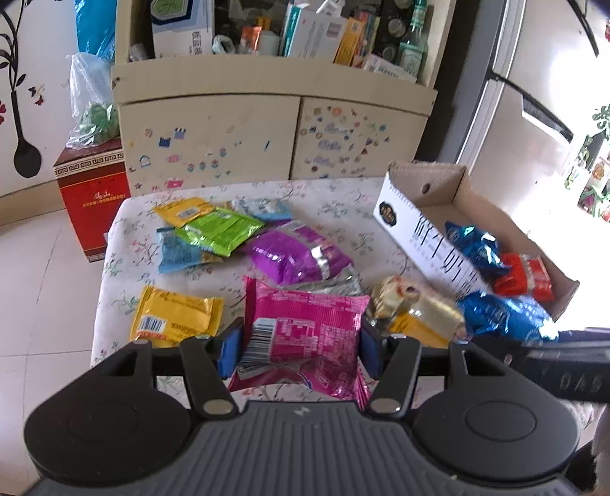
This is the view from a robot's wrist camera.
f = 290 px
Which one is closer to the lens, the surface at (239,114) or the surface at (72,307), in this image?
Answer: surface at (239,114)
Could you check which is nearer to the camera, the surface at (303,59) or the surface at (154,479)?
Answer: surface at (154,479)
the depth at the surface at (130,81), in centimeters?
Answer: 26.8
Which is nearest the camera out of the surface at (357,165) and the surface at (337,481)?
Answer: surface at (337,481)
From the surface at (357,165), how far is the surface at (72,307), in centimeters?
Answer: 71.3
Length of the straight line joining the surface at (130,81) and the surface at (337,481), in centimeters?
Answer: 41.9
